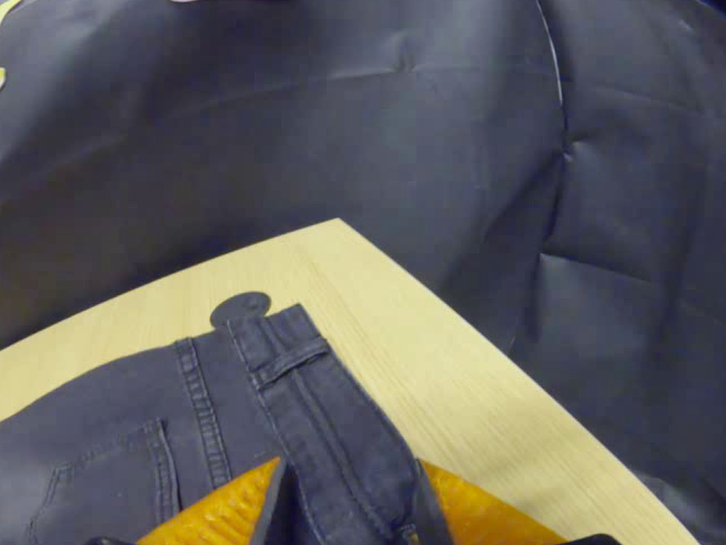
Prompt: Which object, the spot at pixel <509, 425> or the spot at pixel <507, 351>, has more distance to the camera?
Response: spot at pixel <507, 351>

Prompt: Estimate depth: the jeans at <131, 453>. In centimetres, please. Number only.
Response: 13.5

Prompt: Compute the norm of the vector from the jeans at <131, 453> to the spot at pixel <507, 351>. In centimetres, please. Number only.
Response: 77.4

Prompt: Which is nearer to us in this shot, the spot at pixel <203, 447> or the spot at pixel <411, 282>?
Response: spot at pixel <203, 447>

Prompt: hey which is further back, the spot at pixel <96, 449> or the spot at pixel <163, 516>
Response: spot at pixel <96, 449>

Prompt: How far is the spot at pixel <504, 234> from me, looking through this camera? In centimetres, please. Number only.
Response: 54.8

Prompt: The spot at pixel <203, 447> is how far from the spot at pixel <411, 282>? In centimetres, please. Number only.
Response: 19.8

